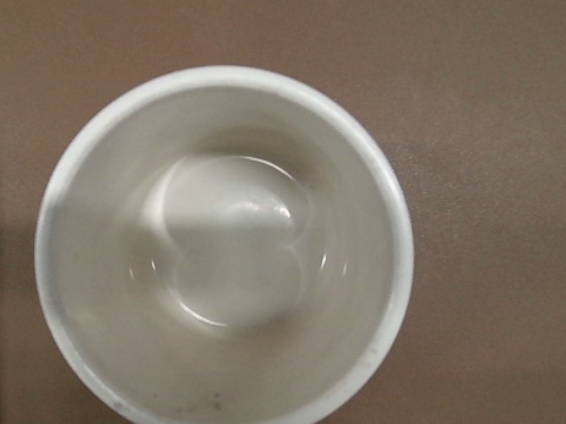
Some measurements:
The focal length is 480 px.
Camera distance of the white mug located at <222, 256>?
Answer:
7.2 inches.
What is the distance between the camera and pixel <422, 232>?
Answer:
8.0 inches.
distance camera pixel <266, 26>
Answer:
8.0 inches.
